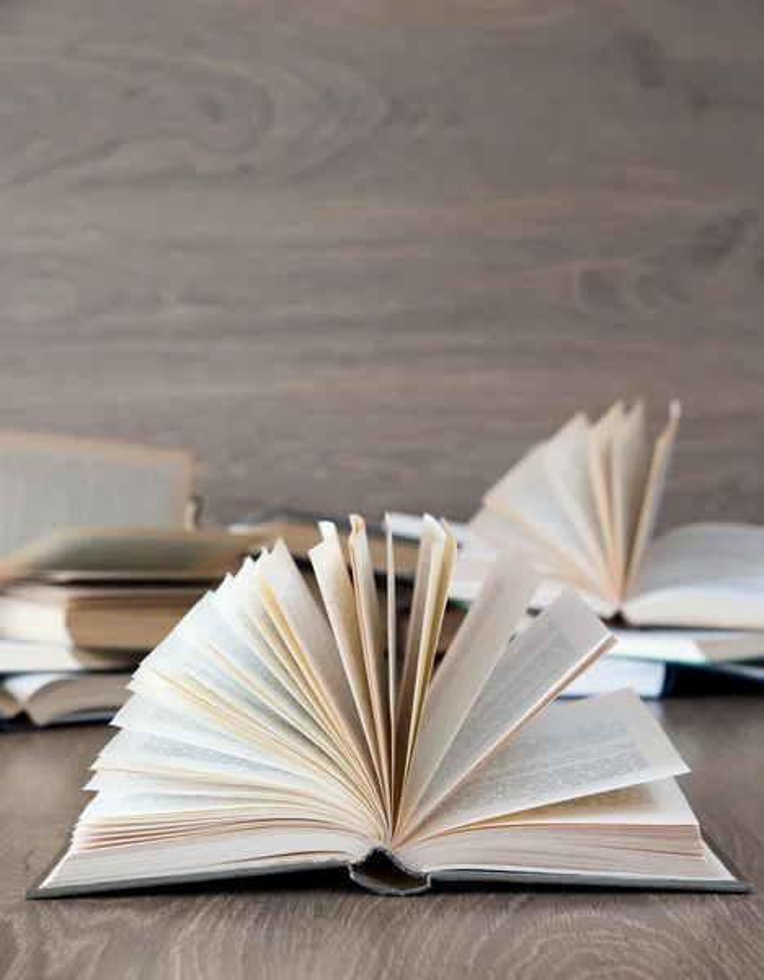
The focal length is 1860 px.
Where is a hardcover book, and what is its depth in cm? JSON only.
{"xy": [382, 743], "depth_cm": 68.3}
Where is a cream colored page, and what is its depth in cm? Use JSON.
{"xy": [371, 642], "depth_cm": 68.5}
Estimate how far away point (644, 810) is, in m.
0.693
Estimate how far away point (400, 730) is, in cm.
70.9
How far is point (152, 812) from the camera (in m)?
0.684
